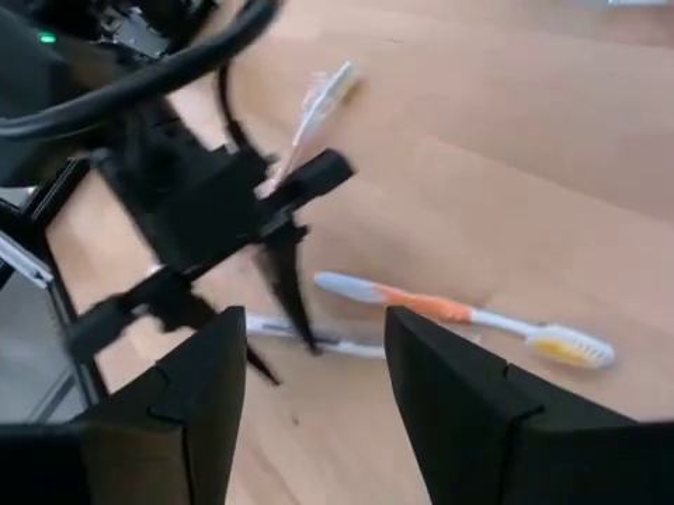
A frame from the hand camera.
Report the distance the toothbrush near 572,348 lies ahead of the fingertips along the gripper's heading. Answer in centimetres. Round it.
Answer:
~9 centimetres
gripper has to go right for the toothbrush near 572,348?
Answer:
yes
